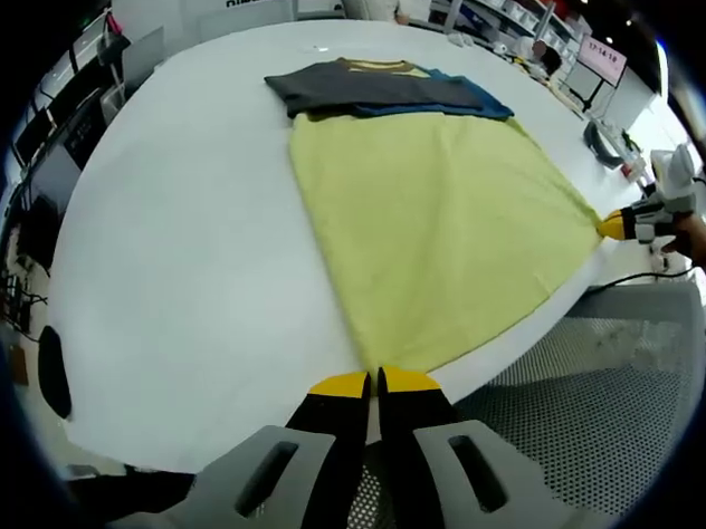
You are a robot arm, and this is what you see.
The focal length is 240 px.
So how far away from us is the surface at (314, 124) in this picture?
7.9 inches.
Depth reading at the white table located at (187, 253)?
5.6 inches.
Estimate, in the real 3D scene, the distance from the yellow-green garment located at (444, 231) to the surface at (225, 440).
8.2 inches.
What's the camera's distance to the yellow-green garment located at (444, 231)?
6.5 inches.
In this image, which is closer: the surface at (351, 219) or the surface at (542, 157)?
The surface at (351, 219).
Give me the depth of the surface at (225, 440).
3.9 inches.
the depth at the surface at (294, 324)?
5.2 inches.
